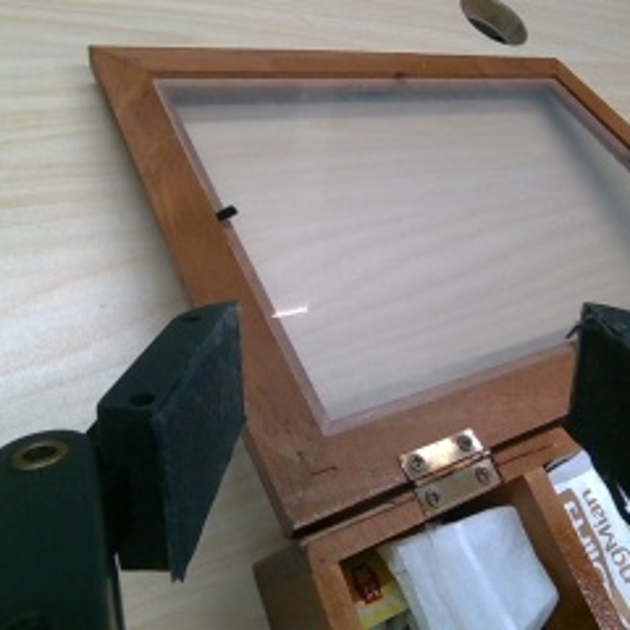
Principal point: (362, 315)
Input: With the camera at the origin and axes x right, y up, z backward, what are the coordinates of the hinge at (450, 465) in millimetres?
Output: (22, -38, -143)
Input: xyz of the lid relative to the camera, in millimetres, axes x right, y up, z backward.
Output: (26, 52, -259)
